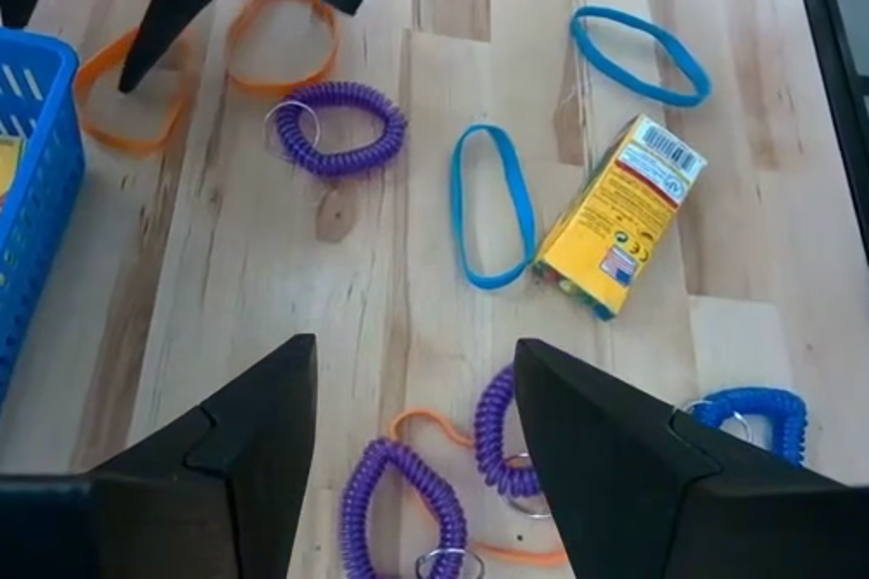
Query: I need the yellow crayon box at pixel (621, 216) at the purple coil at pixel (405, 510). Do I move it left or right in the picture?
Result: left
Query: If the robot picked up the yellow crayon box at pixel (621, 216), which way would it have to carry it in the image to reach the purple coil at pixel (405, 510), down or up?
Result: down
